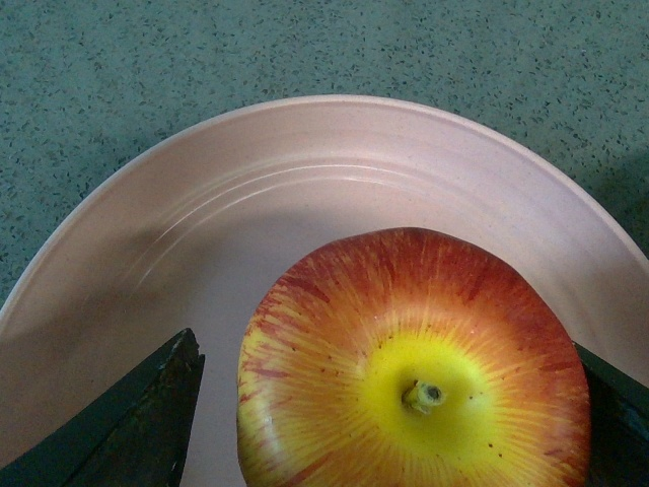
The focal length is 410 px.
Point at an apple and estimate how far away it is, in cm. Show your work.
Pixel: (404, 360)
Edges: (239, 357), (578, 357)
Apparent span = 578 - 239 = 339 px
True span ~ 6.2 cm
Depth = focal length * true span / apparent span = 410 * 6.2 / 339 = 7.5 cm
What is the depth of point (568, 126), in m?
0.179
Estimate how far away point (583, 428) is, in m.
0.069
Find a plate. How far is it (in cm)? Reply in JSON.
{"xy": [178, 244], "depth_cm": 14.1}
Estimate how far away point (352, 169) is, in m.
0.152
